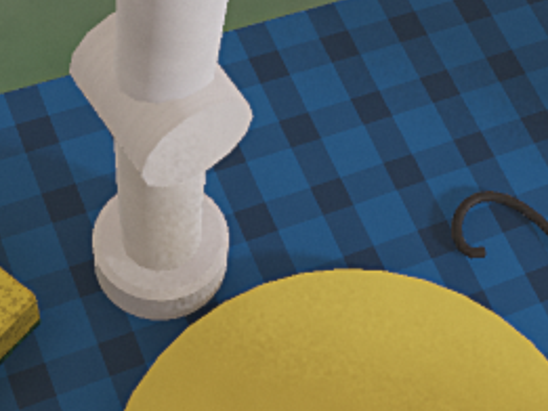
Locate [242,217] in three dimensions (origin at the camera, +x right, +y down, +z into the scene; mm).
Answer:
(-18, 7, 697)

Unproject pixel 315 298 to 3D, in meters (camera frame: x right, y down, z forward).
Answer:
(0.023, 0.051, 0.662)

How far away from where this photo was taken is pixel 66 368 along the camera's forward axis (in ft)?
2.127

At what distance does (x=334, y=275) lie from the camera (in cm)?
66.6

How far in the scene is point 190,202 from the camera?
582 mm

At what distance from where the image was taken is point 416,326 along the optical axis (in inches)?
26.03

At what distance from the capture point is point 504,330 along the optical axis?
659mm

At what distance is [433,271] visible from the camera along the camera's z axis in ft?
2.267

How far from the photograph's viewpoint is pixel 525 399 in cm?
64.6

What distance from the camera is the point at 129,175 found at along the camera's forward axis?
0.558 meters

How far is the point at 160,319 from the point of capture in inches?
25.99
